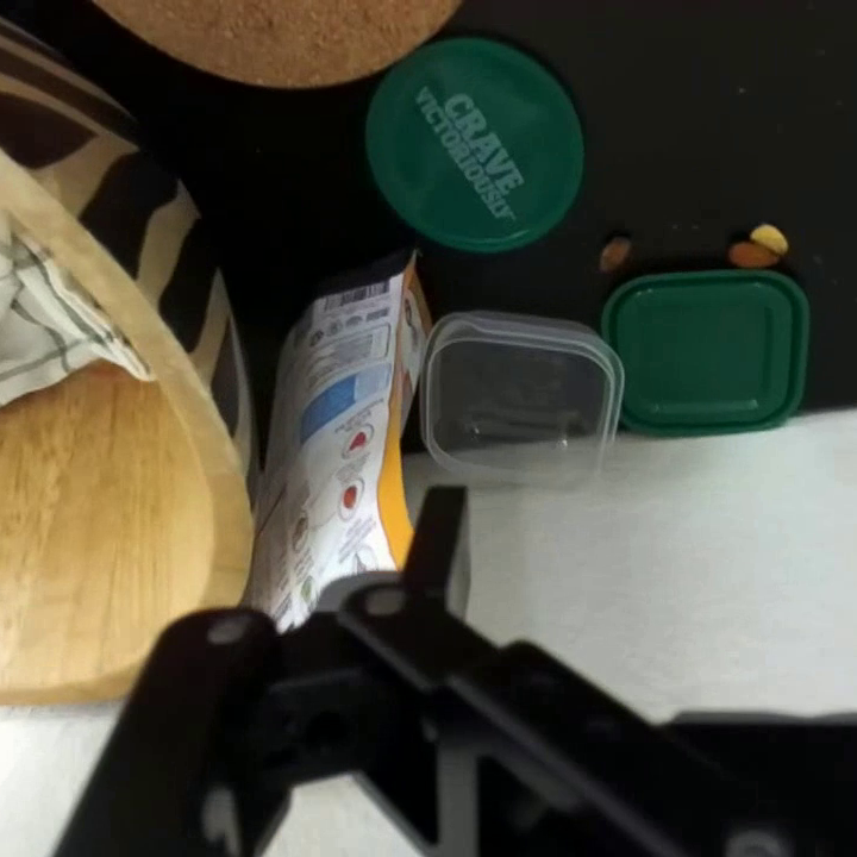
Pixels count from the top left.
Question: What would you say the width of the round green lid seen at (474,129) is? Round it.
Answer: around 9 centimetres

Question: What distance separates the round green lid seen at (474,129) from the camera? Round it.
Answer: around 35 centimetres

